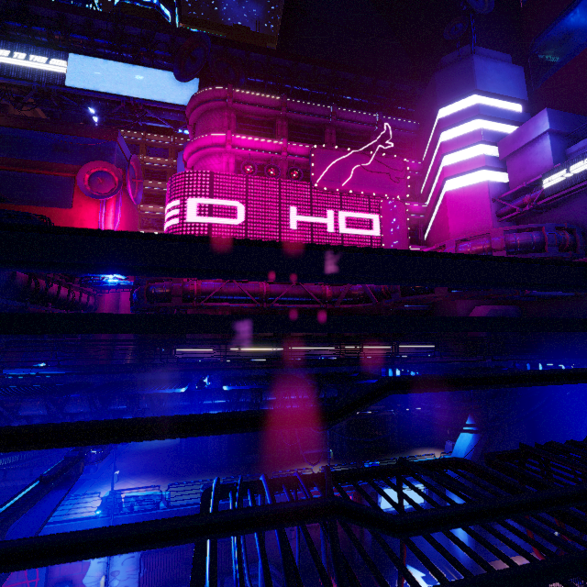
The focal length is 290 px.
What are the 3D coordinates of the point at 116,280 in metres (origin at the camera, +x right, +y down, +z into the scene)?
(-14.80, -1.11, 24.47)

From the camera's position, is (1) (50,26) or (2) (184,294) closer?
(2) (184,294)

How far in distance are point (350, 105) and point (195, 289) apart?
34.5 metres

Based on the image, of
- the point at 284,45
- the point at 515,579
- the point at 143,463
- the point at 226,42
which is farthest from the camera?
the point at 284,45

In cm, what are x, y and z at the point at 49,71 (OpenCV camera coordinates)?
(-2474, -2250, 2981)

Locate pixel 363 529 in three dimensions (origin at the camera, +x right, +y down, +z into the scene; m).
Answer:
(4.44, 14.95, 18.58)

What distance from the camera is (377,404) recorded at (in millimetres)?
15539

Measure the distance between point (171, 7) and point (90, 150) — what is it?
68872 mm

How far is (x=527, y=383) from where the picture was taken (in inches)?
36.4

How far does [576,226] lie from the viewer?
19562 mm

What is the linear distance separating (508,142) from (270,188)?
67.5 ft

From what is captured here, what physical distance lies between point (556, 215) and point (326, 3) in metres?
50.5

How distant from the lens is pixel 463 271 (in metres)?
0.87

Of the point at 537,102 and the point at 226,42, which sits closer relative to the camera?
the point at 537,102

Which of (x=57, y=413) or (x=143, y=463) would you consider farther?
(x=143, y=463)

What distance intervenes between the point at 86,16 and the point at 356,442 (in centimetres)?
4906

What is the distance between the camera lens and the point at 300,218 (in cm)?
2569

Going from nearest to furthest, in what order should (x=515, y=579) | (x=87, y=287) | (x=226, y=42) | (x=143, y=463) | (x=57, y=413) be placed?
(x=515, y=579) → (x=57, y=413) → (x=143, y=463) → (x=87, y=287) → (x=226, y=42)

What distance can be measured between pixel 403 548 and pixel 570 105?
129 ft

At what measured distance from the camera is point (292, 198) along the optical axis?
1016 inches

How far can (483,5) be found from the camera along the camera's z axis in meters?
28.3

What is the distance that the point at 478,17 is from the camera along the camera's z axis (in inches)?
1379

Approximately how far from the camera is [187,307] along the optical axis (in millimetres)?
22859
